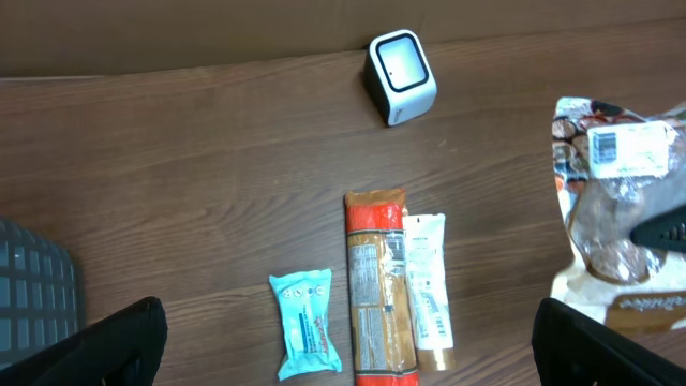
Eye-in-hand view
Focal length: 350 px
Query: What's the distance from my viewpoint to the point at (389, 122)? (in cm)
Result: 58.1 cm
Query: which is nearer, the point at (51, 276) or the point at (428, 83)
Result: the point at (51, 276)
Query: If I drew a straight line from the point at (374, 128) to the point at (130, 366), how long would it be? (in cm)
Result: 54.3 cm
